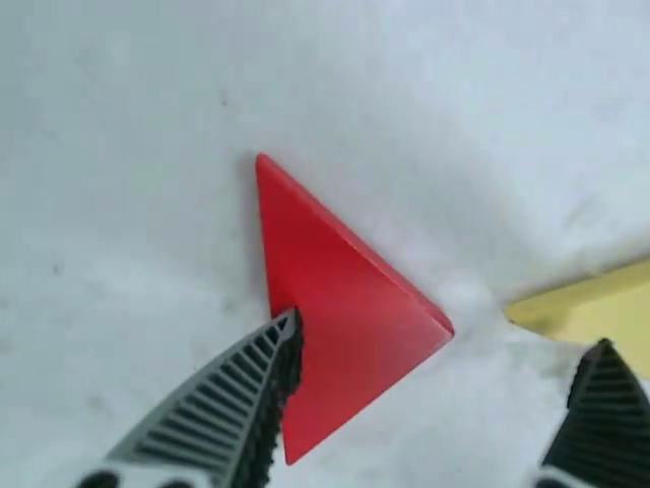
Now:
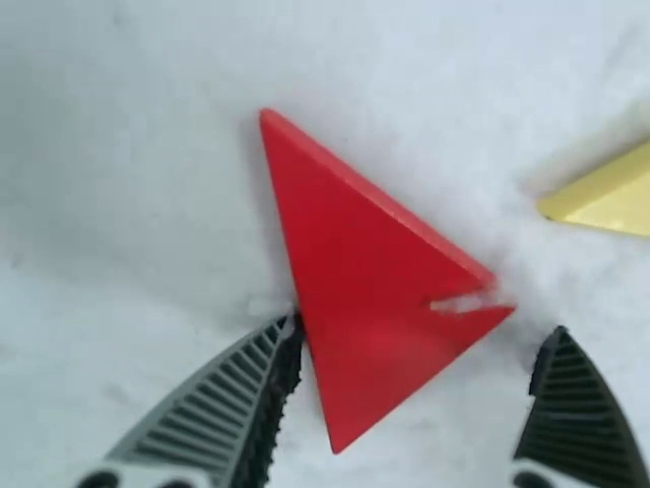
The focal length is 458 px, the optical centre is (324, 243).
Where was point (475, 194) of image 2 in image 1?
[460, 290]
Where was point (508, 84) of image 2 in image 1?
[501, 219]
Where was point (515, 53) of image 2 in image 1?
[510, 199]
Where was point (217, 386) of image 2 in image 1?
on the gripper
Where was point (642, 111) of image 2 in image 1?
[587, 257]
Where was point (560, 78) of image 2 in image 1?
[537, 223]
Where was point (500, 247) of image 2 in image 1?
[468, 333]
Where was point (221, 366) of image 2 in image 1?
on the gripper
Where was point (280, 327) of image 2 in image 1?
on the gripper
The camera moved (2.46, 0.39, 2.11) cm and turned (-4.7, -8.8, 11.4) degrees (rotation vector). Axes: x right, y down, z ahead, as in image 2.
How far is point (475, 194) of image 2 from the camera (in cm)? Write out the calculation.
Same point in image 1: (460, 290)
Lens distortion: small
Corrected for the turn = (460, 290) rotated by (4.7, 8.8, -11.4) degrees = (543, 218)
Shift in x = 543 - 475 = 68 px
Pixels from centre = 543 - 324 = 219 px
Depth = (focal length * move right - pixels from centre * move ahead) / shift = (458 * 2.46 - 219 * 2.11) / 68 = (1126.68 - 462.09) / 68 = 664.59 / 68 = 9.8 cm
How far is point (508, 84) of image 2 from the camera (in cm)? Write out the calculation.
Same point in image 1: (501, 219)
Lens distortion: small
Corrected for the turn = (501, 219) rotated by (4.7, 8.8, -11.4) degrees = (577, 133)
Shift in x = 577 - 508 = 69 px
Pixels from centre = 577 - 324 = 253 px
Depth = (focal length * move right - pixels from centre * move ahead) / shift = (458 * 2.46 - 253 * 2.11) / 69 = (1126.68 - 533.83) / 69 = 592.85 / 69 = 8.6 cm
